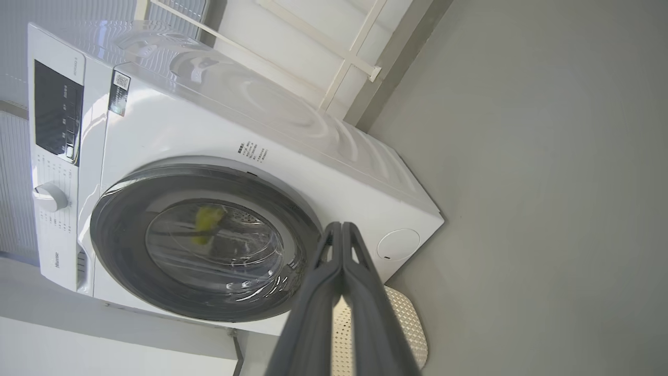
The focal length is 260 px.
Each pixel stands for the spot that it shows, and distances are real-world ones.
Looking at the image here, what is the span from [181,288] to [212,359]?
4.156ft

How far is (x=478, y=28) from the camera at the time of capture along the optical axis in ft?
2.514

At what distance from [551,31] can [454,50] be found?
13.61 inches

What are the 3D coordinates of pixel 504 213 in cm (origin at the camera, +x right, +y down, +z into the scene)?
(32.8, 4.9, 48.7)

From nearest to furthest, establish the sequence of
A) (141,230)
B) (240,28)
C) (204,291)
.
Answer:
(141,230) → (204,291) → (240,28)

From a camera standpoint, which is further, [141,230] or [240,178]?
[141,230]

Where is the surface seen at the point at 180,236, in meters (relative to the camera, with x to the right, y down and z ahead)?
(-0.333, 0.105, 0.550)

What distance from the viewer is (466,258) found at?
52.5cm

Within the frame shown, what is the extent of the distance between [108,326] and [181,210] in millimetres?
1544

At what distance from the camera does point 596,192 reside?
36.4 cm

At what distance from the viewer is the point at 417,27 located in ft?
3.348

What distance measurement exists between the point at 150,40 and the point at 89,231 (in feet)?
1.325

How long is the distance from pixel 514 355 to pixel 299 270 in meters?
0.406

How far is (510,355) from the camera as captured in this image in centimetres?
38.9

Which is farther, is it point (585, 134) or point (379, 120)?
point (379, 120)

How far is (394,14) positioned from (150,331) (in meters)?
2.207

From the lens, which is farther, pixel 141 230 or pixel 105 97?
pixel 141 230

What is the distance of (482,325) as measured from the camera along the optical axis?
446mm

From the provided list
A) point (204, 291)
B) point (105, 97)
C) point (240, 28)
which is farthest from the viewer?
point (240, 28)

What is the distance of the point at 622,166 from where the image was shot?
1.136 feet

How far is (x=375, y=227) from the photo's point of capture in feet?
1.853

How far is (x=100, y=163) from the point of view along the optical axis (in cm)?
42.6

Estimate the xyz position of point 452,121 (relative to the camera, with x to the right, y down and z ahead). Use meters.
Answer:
(0.338, -0.190, 0.725)
